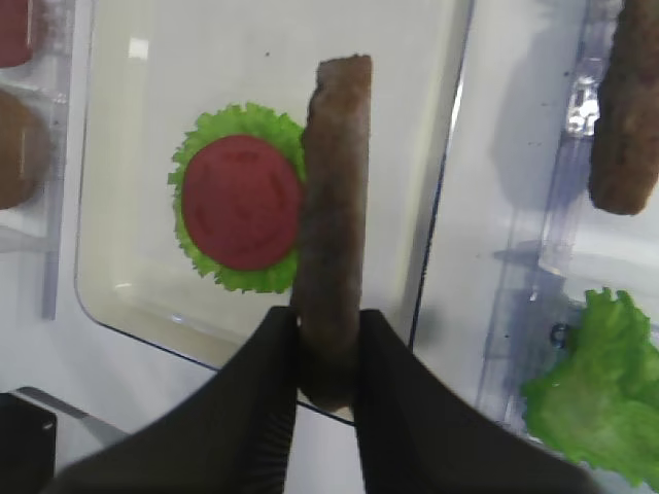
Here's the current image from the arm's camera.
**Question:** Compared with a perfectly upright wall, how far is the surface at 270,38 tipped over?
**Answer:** 89°.

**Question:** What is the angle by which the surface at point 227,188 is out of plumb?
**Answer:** 87°.

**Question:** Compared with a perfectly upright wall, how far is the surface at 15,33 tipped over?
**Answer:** 17°.

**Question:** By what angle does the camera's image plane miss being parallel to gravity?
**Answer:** 63°.

